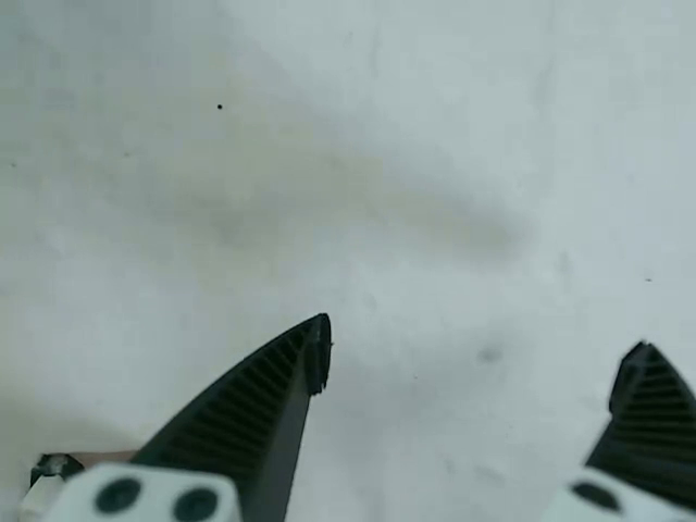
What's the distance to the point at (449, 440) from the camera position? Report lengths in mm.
Along the camera's viewing axis, the point at (449, 440) is 183 mm out.
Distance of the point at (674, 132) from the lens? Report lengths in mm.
The point at (674, 132) sits 124 mm from the camera.
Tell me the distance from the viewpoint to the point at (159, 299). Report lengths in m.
The point at (159, 299) is at a depth of 0.16 m.
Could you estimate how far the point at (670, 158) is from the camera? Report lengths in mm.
In camera coordinates, the point at (670, 158) has a depth of 127 mm.
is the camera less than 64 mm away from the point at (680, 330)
nope
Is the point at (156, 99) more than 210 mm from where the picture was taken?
nope
